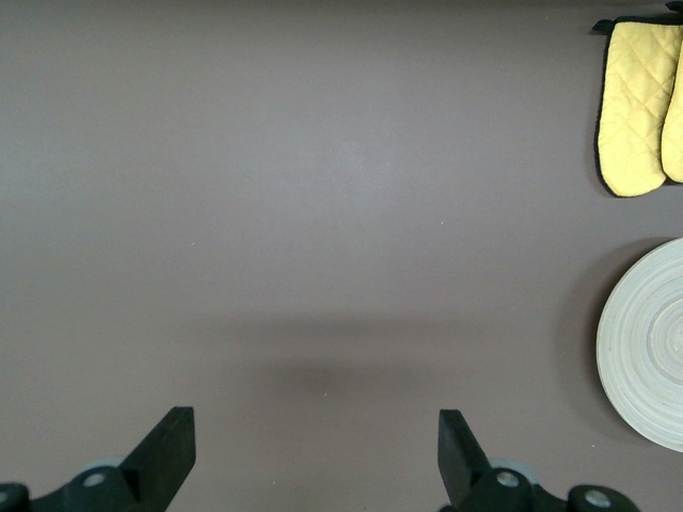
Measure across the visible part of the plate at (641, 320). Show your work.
Real size ≈ 23.5 cm
Edges: (639, 260), (639, 432)
Apparent size = 432 - 260 = 172 px
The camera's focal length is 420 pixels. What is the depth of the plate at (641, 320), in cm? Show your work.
Depth = focal length · real size / apparent size = 420 · 23.5 / 172 = 57.4 cm
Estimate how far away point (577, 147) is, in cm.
55.3
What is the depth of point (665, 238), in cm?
56.1
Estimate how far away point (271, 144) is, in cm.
55.4
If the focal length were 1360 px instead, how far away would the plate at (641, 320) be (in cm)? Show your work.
Depth = focal length · real size / apparent size = 1360 · 23.5 / 172 = 185.8 cm
